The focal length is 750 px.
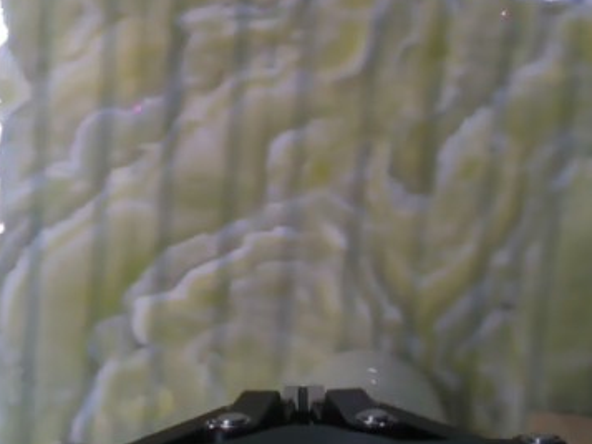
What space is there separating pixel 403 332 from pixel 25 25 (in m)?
0.30

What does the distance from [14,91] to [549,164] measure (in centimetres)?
33.3

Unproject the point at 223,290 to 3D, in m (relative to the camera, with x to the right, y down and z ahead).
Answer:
(-0.046, 0.044, 0.480)

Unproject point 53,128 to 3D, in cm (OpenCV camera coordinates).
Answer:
(-15.0, -5.8, 47.0)

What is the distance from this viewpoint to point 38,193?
47.7cm

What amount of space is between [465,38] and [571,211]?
124 millimetres

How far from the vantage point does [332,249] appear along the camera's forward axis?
0.47 metres

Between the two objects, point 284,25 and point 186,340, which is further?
point 186,340

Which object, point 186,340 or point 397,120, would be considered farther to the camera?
point 186,340

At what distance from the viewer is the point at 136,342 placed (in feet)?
1.60

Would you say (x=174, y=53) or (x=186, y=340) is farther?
(x=186, y=340)

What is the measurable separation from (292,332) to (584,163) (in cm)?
20.9

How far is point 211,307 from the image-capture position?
0.48m

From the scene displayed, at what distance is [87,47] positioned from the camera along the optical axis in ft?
1.51

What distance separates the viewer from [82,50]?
461mm

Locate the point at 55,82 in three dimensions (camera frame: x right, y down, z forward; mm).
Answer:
(-148, -87, 465)

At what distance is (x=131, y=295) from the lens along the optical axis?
484 mm

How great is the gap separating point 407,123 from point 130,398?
251mm

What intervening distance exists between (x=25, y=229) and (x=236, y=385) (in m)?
0.17

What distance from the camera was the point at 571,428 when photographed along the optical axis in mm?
452

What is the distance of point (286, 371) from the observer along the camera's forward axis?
19.09 inches
